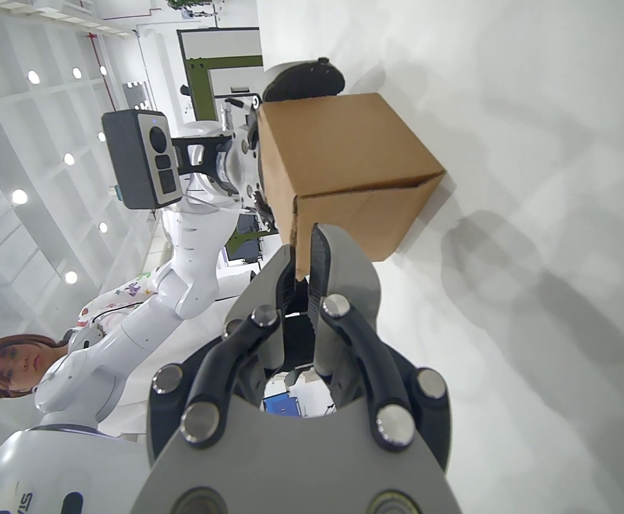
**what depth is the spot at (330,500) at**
4.7 cm, roughly.

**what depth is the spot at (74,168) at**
477.4 cm, roughly.

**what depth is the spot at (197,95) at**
72.0 cm, roughly.

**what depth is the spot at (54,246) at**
436.4 cm, roughly.

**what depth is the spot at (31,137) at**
382.5 cm, roughly.

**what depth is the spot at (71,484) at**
30.1 cm, roughly.

